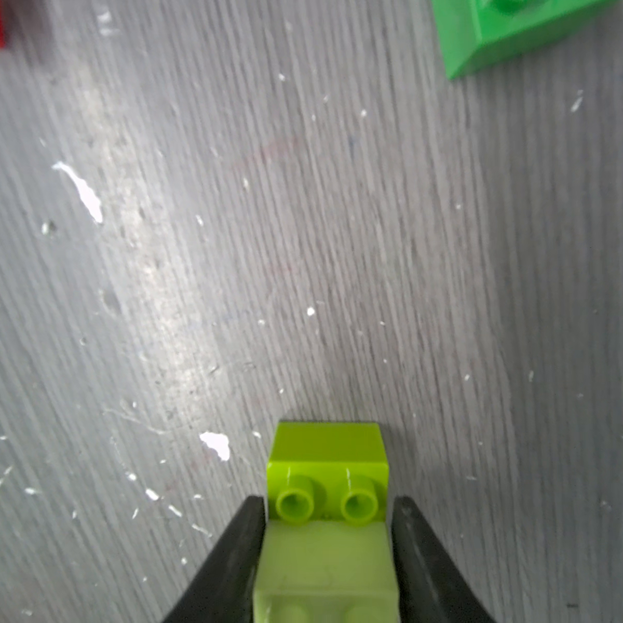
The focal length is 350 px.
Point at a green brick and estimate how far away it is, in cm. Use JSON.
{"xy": [326, 470], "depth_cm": 8.5}
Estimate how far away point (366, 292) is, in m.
0.10
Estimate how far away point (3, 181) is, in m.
0.09
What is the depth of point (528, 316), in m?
0.10
